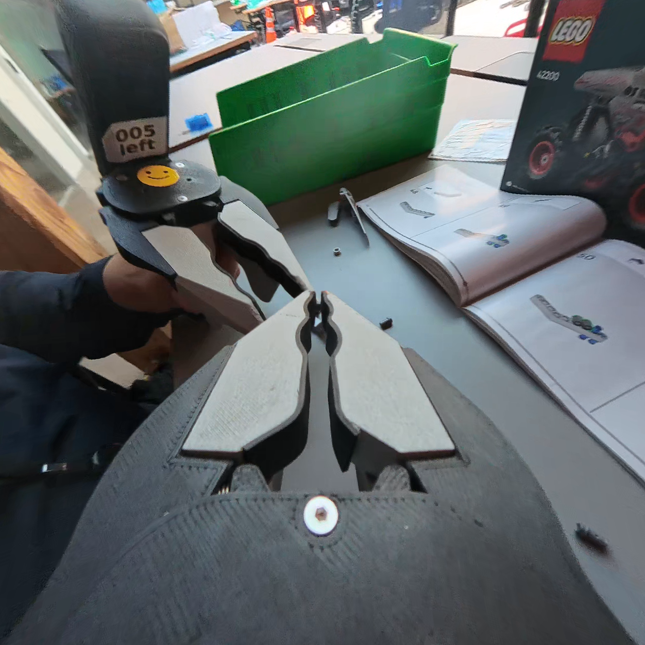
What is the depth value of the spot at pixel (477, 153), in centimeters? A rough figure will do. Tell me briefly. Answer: About 35 cm from the camera.
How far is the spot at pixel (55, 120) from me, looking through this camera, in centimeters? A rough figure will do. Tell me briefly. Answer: The spot at pixel (55, 120) sits about 372 cm away.
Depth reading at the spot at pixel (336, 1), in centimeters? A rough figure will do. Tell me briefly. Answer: About 353 cm from the camera.
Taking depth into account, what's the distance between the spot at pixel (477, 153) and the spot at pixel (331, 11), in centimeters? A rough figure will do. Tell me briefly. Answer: That's roughly 516 cm.
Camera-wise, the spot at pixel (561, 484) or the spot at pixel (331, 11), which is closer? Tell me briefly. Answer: The closer one is the spot at pixel (561, 484).
